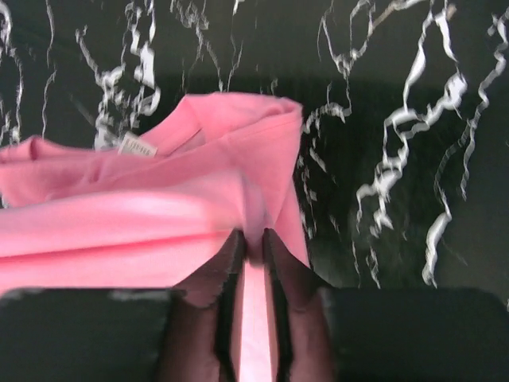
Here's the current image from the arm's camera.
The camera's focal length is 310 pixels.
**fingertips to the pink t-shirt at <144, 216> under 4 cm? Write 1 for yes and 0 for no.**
0

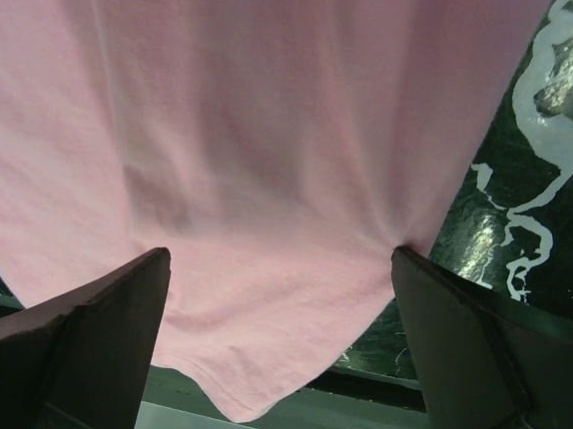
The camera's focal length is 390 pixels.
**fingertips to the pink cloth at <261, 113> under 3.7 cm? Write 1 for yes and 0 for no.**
0

